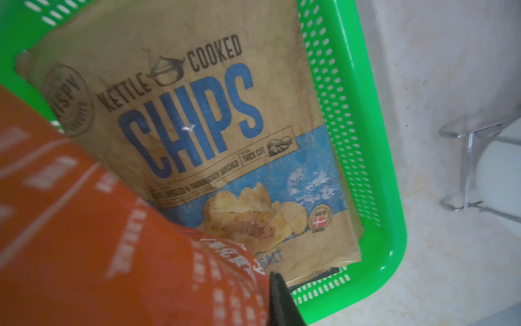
1. gripper cam: up or down to line up with the brown kettle chips bag at pixel (197, 113)?
Up
2. Please report the distance between the lens and the brown kettle chips bag at pixel (197, 113).
Roughly 142 mm
3. left or right of the jaws: the brown kettle chips bag at pixel (197, 113)
Left
